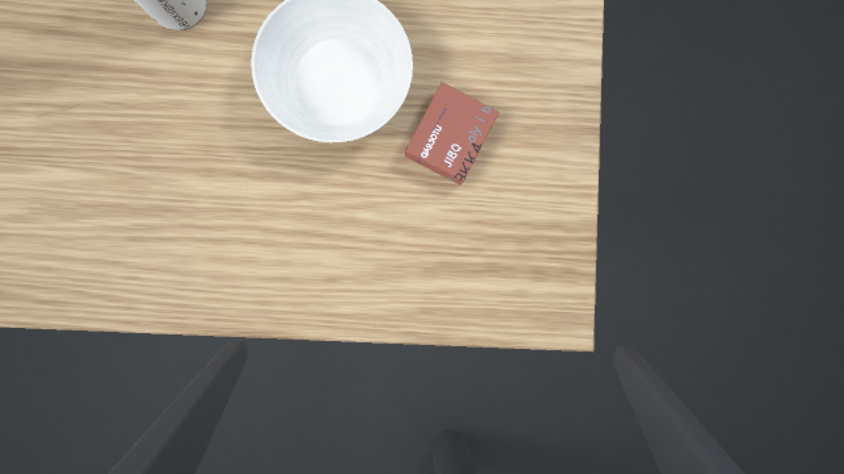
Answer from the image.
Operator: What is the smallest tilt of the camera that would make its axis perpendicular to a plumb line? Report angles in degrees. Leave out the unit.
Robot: 86
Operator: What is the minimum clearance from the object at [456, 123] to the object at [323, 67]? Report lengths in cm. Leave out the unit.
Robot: 2.6
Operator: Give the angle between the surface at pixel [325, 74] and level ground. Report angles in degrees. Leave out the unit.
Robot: 0
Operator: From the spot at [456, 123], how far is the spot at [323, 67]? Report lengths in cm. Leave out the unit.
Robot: 13.7
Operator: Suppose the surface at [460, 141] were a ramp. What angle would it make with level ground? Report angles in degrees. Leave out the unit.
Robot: 0
